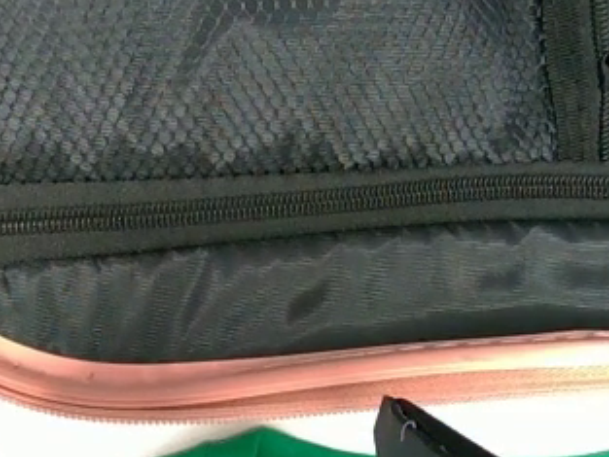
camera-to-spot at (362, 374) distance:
199 mm
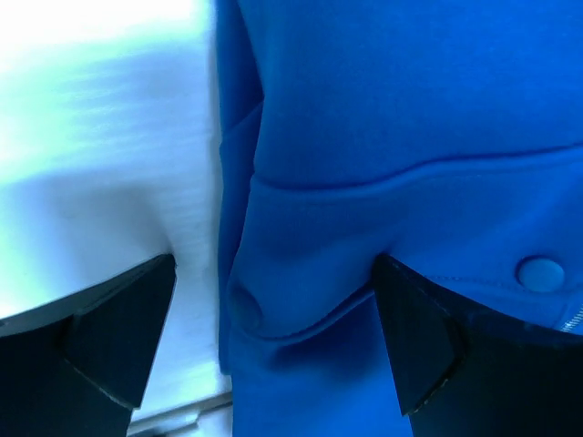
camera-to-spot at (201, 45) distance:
113 mm
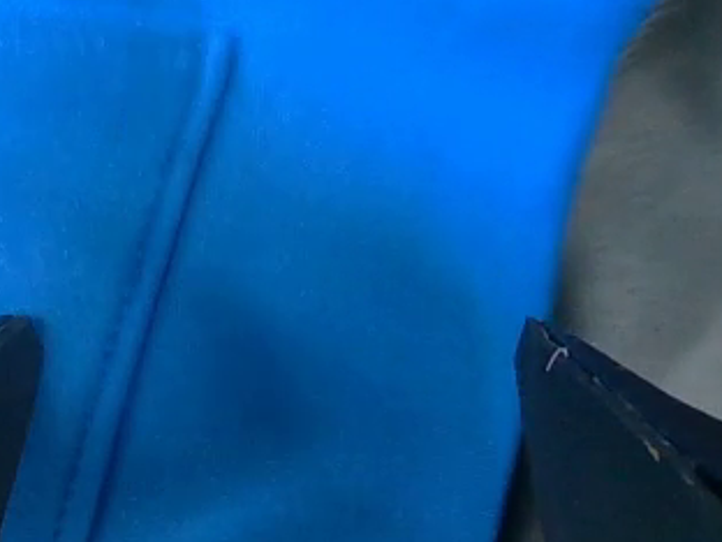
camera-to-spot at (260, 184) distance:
158 mm
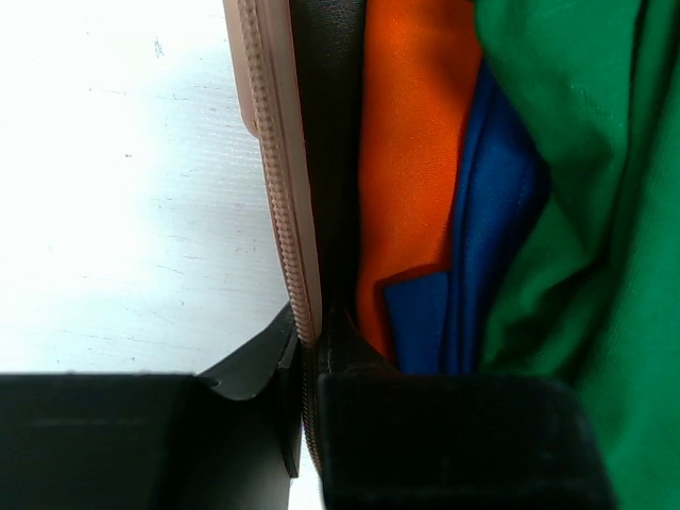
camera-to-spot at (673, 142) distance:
93 mm
